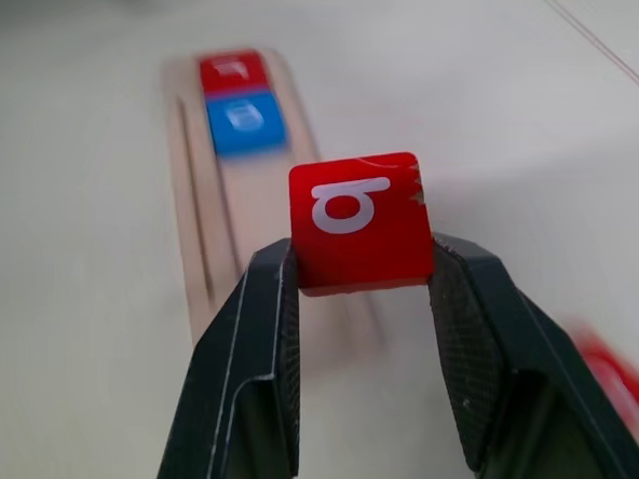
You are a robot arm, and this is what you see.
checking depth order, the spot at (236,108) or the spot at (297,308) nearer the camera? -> spot at (297,308)
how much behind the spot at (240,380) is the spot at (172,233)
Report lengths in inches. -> 4.1
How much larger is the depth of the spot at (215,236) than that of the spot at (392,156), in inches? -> 2.2
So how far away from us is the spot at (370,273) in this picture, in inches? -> 3.7
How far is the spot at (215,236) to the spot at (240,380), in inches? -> 4.3
